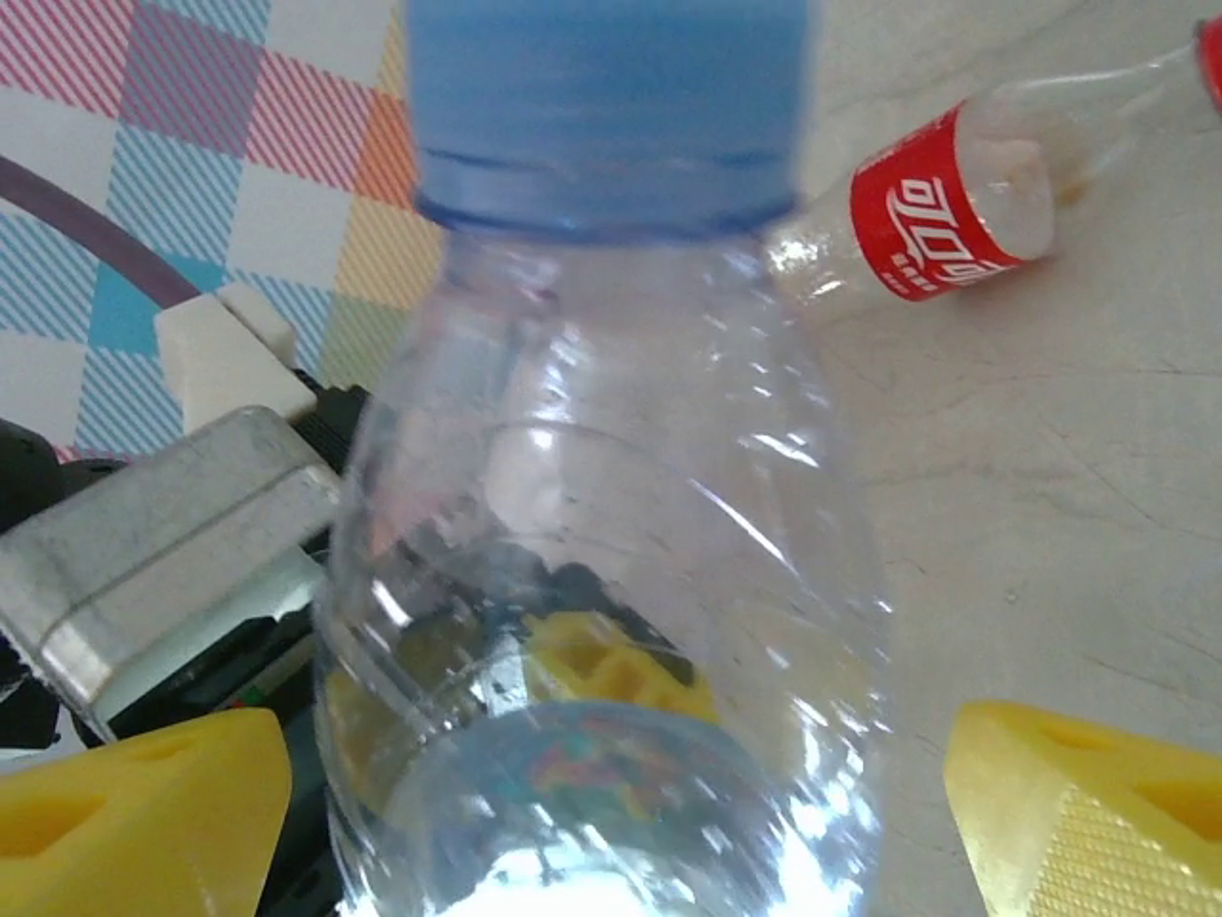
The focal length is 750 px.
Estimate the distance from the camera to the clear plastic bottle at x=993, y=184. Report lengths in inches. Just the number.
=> 9.8
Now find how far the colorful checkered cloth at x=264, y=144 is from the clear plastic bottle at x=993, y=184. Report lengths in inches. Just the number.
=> 22.2
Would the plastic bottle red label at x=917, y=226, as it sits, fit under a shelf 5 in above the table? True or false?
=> True
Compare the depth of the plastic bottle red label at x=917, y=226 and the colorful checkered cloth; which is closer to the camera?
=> plastic bottle red label
